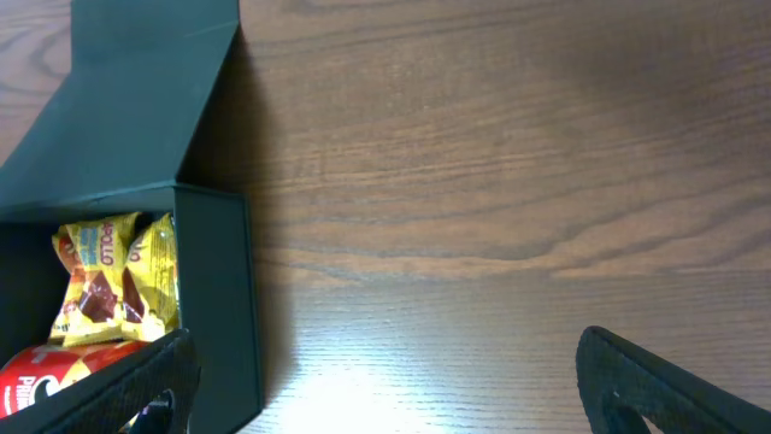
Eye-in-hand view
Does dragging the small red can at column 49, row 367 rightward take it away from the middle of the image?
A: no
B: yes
A
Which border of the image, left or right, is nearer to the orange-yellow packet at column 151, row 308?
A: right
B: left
B
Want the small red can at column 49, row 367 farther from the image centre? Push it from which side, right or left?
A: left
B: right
B
